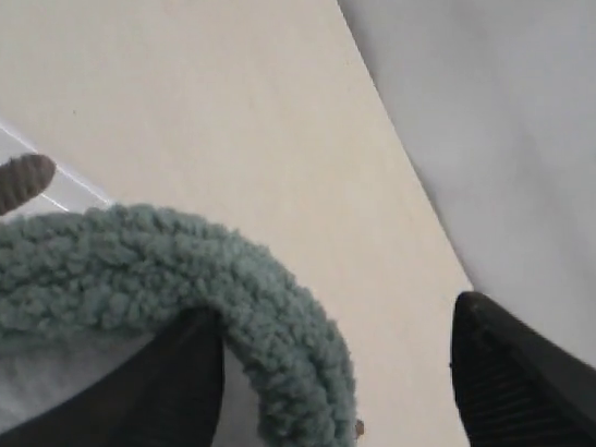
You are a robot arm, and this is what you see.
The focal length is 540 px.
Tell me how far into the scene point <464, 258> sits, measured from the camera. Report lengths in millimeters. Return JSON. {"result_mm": 575}
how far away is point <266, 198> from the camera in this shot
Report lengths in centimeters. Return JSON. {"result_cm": 42.4}
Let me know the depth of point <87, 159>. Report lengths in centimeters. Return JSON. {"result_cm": 33.7}
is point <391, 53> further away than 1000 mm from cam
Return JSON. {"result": false}
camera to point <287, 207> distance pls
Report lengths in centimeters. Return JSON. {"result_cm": 43.6}
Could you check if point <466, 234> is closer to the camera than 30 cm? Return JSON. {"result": false}
